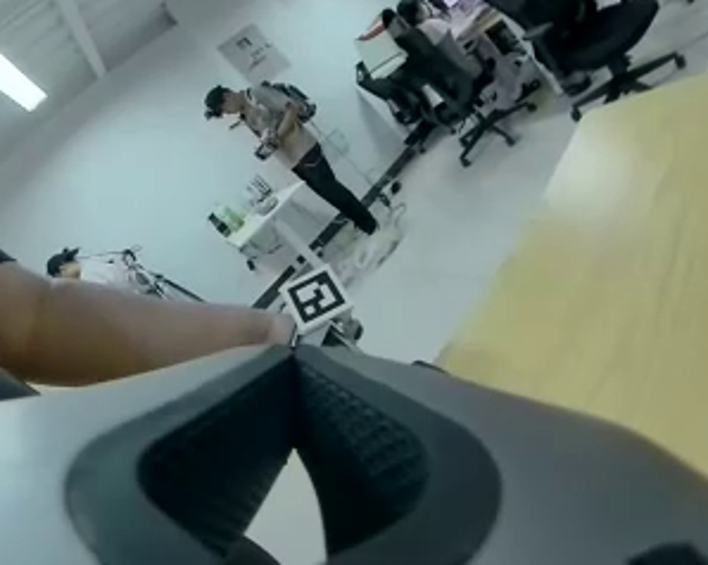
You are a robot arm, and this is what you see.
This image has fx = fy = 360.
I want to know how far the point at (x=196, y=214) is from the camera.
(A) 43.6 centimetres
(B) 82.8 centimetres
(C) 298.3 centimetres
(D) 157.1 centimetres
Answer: (C) 298.3 centimetres
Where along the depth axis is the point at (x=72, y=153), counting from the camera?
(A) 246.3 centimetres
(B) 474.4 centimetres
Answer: (A) 246.3 centimetres
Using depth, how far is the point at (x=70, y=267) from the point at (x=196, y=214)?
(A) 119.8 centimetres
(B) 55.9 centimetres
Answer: (A) 119.8 centimetres
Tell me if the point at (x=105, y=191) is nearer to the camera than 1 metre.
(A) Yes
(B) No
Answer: (B) No
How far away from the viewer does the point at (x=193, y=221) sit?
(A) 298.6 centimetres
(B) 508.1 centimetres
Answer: (A) 298.6 centimetres
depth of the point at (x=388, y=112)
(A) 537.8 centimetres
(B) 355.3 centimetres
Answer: (B) 355.3 centimetres
